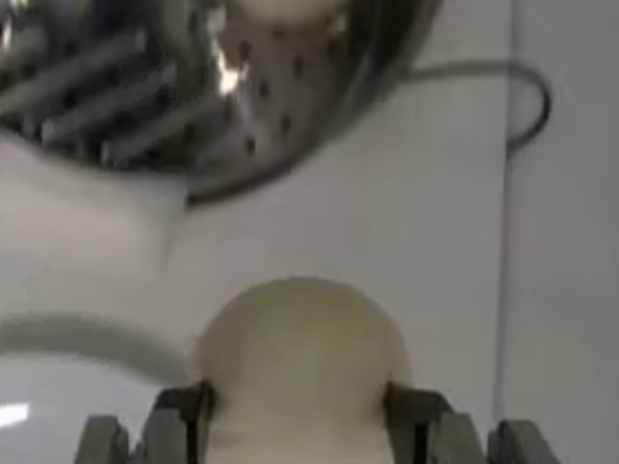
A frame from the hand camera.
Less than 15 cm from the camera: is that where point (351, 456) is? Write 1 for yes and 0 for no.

0

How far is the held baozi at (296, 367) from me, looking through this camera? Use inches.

8.4 in

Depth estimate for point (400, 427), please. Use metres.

0.206 m

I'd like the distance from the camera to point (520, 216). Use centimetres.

60.9 cm

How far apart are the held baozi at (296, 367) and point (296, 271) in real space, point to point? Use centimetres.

32.7 cm

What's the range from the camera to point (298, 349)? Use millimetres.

215 mm

